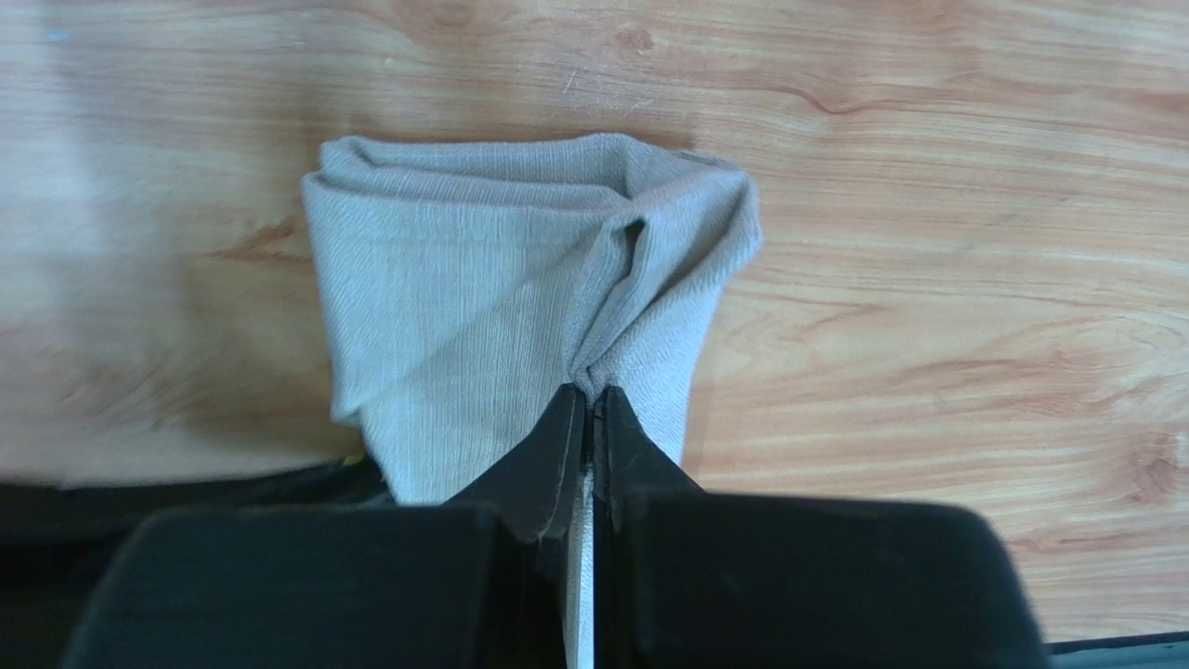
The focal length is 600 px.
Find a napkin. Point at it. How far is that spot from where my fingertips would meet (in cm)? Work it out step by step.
Where the fingertips would meet: pixel (584, 401), depth ≈ 14.9 cm
Napkin: pixel (475, 294), depth ≈ 16.7 cm
Ahead = object depth − fingertip depth = 16.7 − 14.9 = 1.8 cm
Right of the fingertips ≈ -3.1 cm
Down from the fingertips ≈ -2.8 cm
Total distance = √(ahead² + right² + down²) = √(1.8² + (-3.1)² + (-2.8)²) = 4.5 cm
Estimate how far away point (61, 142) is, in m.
0.142
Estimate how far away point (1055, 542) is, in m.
0.272
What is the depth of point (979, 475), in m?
0.244
